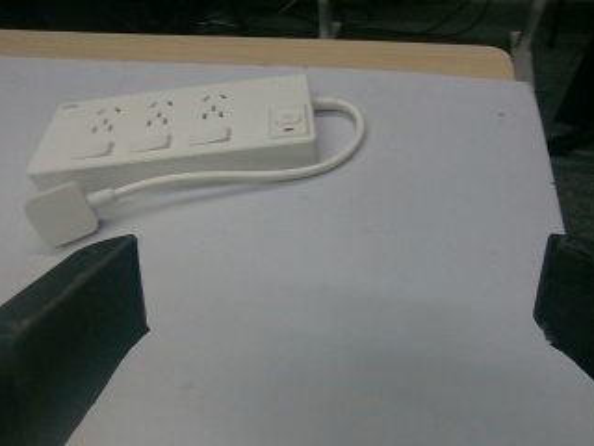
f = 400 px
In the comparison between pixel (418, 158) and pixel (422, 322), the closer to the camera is pixel (422, 322).
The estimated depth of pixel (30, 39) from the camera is 0.536m.
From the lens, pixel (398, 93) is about 0.346m away.
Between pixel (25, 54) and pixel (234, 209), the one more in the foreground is pixel (234, 209).
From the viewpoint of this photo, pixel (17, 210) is 0.303m away.
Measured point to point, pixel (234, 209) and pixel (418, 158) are 0.139m apart.
